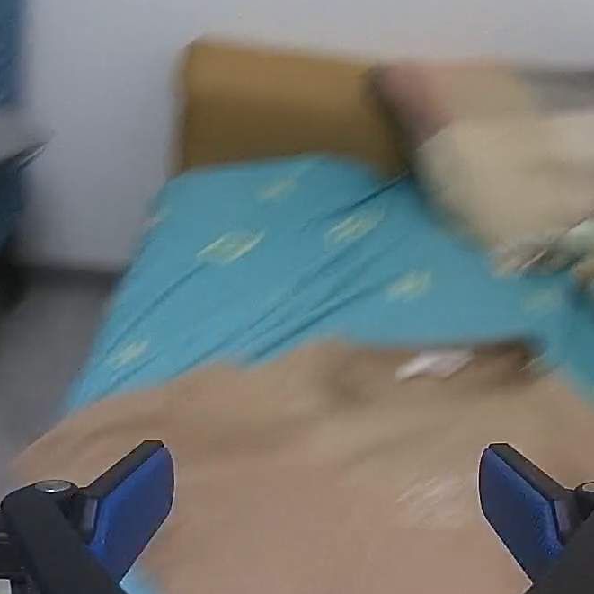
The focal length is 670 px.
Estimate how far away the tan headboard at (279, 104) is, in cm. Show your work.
Actual size ~ 33.5 cm
Edges: (181, 103), (379, 107)
Apparent size = sqrt((379 - 181)**2 + (107 - 103)**2) = 198 px
Depth = focal length * actual size / apparent size = 670 * 33.5 / 198 = 113.4 cm
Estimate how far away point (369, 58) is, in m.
1.19
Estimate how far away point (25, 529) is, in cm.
8.3
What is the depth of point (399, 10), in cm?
114.8
